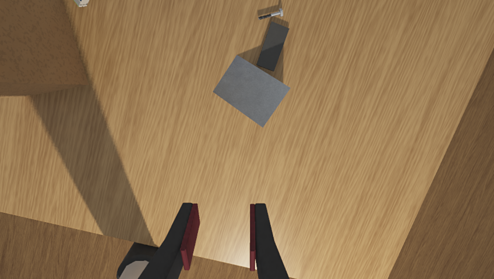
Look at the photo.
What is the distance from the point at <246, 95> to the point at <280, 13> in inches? 5 inches.
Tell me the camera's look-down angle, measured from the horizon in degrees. 78 degrees.
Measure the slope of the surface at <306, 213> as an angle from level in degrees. 0 degrees.
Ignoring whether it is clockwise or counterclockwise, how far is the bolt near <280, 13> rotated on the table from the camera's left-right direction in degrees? 15 degrees.
